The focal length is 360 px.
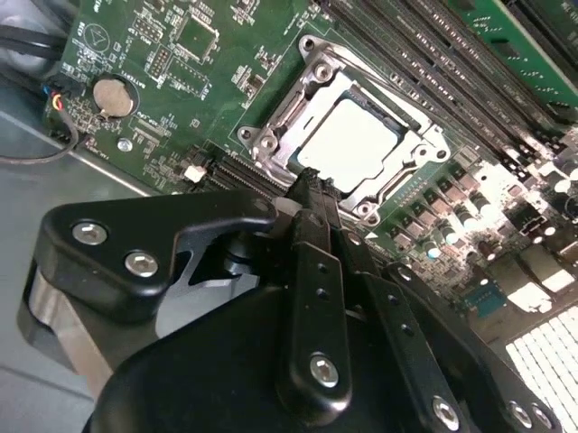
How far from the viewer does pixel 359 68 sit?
174 millimetres

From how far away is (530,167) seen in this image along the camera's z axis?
18.7 centimetres

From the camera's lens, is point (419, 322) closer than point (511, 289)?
Yes

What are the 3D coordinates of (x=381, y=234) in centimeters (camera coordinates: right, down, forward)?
(6.1, 1.2, 23.1)

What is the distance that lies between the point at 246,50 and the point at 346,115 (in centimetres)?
5.9

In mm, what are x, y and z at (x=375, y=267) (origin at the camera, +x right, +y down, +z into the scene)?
(27, 16, 112)

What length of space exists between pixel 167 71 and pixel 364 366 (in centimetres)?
16.7

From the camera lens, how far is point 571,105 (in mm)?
161

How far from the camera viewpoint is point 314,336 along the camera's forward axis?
0.069m

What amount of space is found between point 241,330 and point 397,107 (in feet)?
0.503

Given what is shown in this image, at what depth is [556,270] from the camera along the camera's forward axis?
0.210m

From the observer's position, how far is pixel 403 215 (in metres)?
0.222

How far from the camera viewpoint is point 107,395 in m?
0.052

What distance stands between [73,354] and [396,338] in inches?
2.57

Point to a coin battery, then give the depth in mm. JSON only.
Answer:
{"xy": [113, 96], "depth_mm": 182}

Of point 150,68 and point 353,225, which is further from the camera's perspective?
point 353,225

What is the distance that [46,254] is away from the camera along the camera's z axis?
67 millimetres

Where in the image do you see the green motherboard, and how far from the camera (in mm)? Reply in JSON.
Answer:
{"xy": [172, 80], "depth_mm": 182}

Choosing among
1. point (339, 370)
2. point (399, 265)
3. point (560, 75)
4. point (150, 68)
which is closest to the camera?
point (339, 370)
